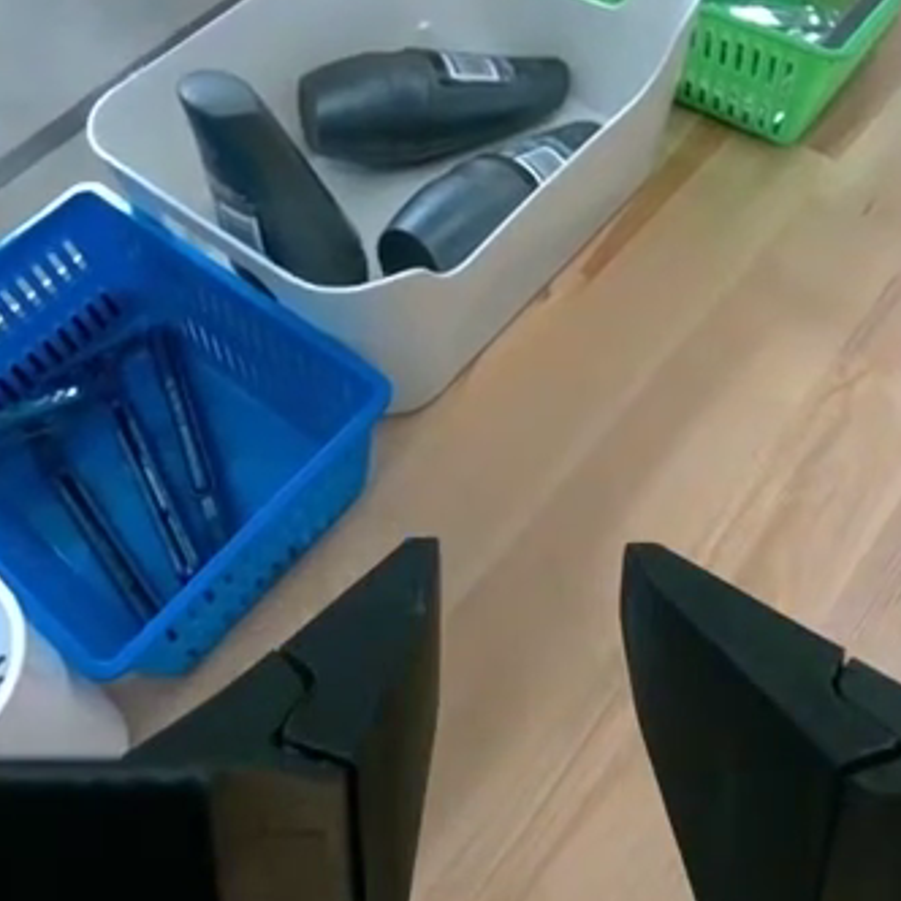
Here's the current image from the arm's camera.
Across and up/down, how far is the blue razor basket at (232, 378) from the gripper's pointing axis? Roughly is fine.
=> 9 cm left, 3 cm down
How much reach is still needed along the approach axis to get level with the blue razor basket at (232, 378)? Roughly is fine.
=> 22 cm
